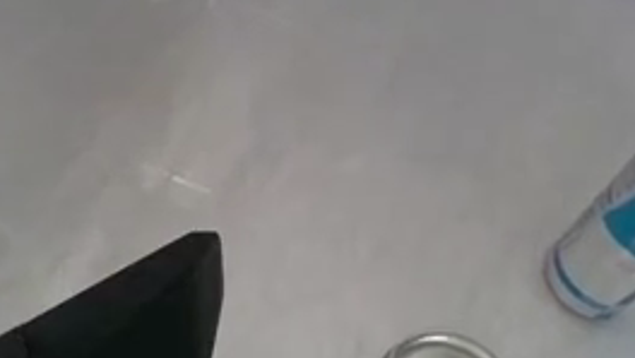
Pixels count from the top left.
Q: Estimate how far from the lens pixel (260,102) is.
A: I'd estimate 46.5cm.
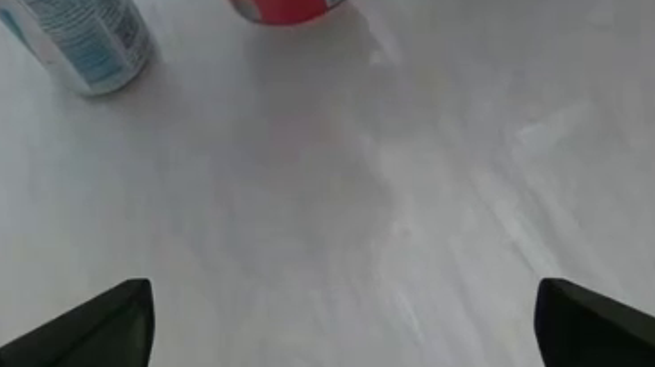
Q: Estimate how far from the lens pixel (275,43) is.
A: I'd estimate 28.5cm.
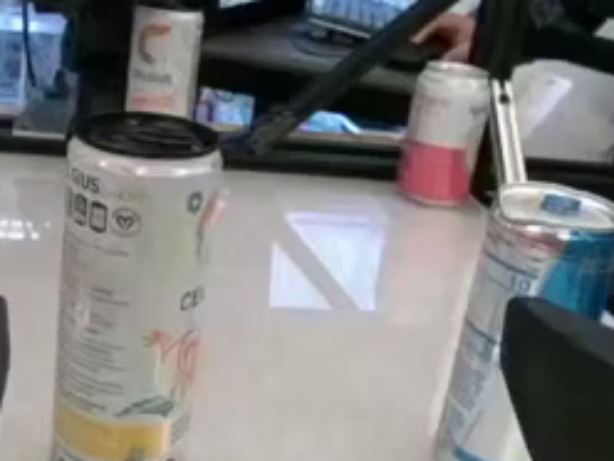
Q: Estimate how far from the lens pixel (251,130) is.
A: I'd estimate 77.7cm.
